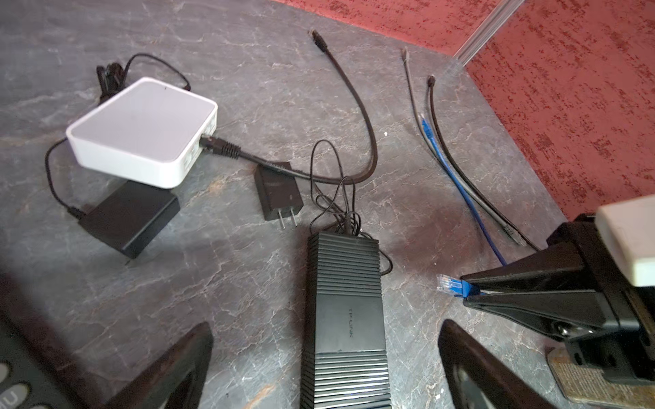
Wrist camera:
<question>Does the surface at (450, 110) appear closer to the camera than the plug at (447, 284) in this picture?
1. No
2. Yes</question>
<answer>1</answer>
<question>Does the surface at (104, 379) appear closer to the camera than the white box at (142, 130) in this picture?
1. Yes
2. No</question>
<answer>1</answer>
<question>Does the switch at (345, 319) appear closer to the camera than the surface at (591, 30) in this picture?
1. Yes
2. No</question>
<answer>1</answer>
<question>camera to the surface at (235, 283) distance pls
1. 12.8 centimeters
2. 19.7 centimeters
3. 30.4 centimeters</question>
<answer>2</answer>
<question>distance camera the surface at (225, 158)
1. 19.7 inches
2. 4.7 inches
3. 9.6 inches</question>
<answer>3</answer>
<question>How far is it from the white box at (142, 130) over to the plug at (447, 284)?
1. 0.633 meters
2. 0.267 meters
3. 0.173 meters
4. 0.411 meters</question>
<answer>2</answer>
